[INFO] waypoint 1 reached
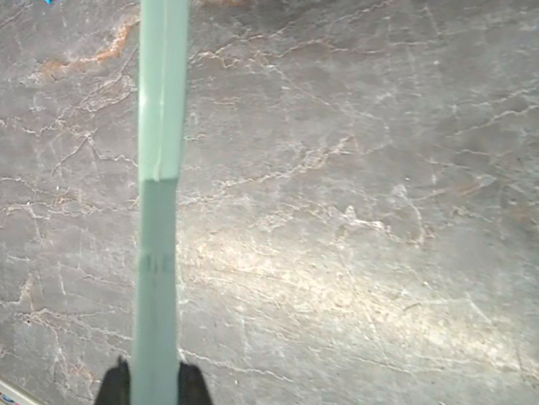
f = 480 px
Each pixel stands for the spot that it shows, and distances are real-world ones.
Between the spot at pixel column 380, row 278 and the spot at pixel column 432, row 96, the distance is 9 centimeters.
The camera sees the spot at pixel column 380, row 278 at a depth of 27 centimeters.
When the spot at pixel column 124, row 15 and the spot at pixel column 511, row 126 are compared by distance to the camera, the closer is the spot at pixel column 511, row 126.
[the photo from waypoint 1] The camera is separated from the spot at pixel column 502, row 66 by 23 centimeters.
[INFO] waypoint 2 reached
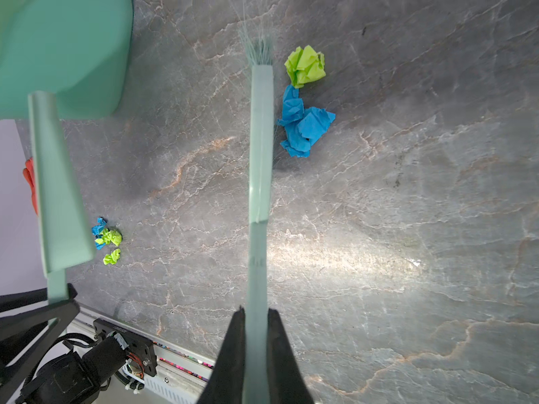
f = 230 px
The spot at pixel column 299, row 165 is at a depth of 22 centimeters.
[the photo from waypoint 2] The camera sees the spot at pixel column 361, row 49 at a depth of 18 centimeters.
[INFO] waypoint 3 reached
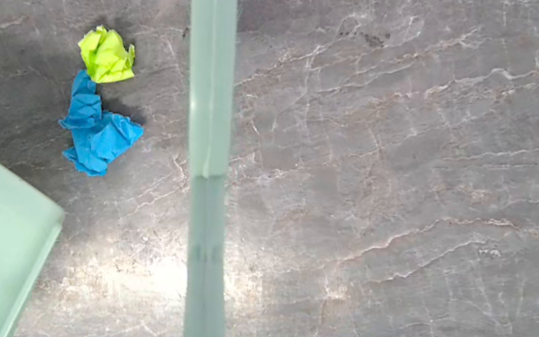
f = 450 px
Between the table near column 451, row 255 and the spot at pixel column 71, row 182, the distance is 24 centimeters.
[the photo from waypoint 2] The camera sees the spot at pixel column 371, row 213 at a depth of 21 centimeters.
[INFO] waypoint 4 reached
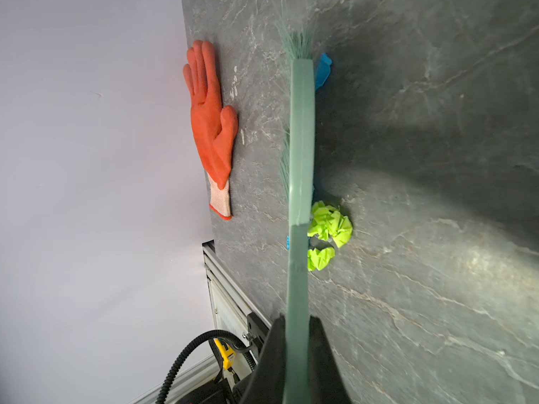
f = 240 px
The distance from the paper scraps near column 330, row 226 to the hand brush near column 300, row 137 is 9 centimeters.
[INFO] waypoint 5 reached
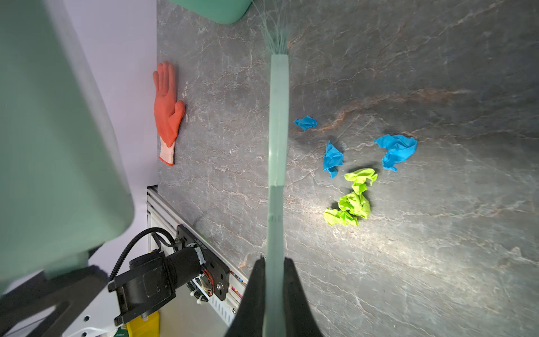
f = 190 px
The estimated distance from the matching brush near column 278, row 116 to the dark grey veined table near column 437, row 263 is 19 centimeters.
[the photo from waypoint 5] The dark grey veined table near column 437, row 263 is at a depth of 17 centimeters.
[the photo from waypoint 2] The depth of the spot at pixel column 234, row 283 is 30 centimeters.
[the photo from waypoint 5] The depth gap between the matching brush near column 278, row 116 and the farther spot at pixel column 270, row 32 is 16 centimeters.
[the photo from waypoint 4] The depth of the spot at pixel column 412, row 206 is 13 centimeters.
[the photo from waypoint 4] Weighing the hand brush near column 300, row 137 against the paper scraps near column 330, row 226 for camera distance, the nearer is the hand brush.
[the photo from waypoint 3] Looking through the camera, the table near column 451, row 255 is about 30 centimeters away.
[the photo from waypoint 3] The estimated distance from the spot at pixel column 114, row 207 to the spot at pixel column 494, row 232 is 23 centimeters.
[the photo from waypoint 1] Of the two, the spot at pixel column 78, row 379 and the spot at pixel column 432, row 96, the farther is the spot at pixel column 78, row 379.
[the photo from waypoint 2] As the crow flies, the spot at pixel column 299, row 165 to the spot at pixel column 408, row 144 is 9 centimeters.
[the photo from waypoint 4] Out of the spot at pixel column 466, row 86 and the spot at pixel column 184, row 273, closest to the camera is the spot at pixel column 466, row 86.
